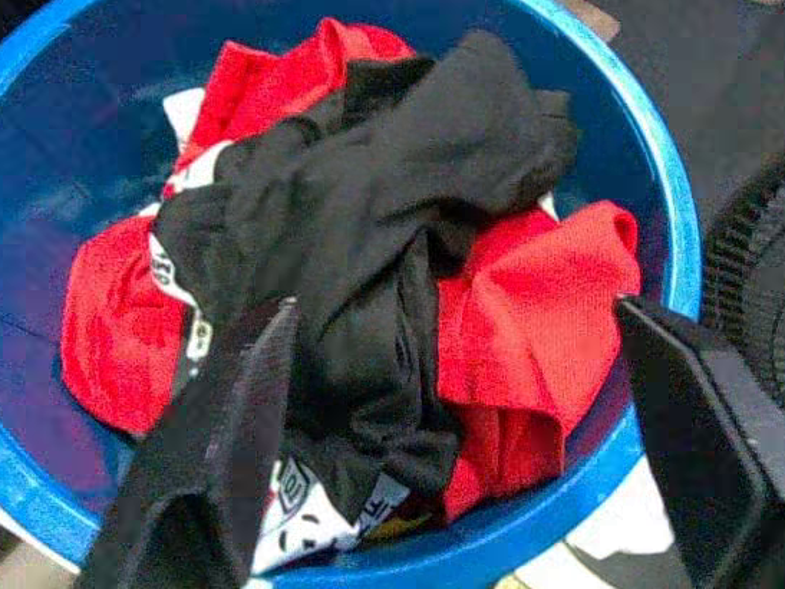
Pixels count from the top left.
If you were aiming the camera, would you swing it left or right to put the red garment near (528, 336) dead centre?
right
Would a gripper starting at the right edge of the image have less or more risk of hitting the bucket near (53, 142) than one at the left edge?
less
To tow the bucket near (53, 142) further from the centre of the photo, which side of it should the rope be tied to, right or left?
left
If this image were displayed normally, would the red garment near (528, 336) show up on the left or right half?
right
